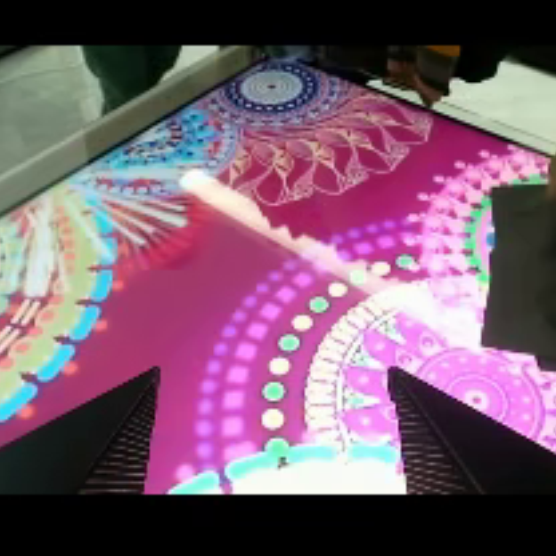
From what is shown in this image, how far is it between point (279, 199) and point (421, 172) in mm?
204

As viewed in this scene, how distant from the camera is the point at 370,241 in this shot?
82.2cm

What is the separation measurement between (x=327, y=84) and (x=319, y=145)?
17.4cm

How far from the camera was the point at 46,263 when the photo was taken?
0.837m

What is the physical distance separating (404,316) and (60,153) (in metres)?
0.610

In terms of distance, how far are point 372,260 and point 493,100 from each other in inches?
16.08

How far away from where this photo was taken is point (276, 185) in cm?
91.3

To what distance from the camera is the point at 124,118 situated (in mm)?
1065

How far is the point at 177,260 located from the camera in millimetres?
822

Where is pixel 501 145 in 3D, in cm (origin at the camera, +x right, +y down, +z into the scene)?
(32.2, -19.1, 93.8)

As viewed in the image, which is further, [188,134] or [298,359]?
[188,134]

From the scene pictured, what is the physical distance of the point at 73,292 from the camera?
797 mm

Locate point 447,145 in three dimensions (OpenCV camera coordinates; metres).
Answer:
(0.248, -0.194, 0.949)

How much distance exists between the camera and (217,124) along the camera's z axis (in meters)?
1.030

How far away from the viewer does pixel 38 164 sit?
991mm

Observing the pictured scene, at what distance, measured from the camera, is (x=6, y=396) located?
69.5 cm

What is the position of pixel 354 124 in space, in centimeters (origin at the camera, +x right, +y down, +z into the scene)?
(11.8, -23.9, 100.4)

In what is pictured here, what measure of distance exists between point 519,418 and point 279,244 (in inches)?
13.95

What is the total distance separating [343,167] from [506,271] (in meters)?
0.288
